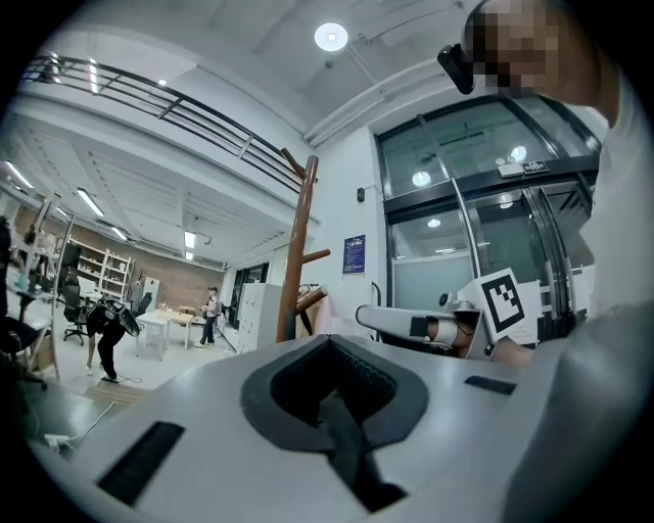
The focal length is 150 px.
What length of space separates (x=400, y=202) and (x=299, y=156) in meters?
2.192

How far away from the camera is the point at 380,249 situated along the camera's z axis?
1718mm

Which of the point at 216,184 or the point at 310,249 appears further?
the point at 310,249

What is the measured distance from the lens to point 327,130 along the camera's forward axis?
2.691 m

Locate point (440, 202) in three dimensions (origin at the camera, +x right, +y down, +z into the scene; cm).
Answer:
(136.1, -70.1, 154.8)

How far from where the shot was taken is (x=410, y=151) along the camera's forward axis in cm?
212.0

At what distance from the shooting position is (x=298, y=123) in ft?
8.885

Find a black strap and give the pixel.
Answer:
(346,455)

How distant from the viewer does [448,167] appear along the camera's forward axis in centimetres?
158.2

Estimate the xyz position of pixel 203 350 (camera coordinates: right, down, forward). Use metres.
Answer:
(-3.002, 2.190, 2.833)

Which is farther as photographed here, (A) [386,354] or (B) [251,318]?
(B) [251,318]

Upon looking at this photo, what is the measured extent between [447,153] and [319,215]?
7.291 feet

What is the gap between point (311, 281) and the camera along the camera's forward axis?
220.8 centimetres

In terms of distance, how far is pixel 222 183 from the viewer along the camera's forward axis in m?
1.444

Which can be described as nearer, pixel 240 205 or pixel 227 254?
pixel 240 205

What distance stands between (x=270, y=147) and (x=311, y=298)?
290.5cm

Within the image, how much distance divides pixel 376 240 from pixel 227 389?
5.779ft

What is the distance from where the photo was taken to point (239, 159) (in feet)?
5.161
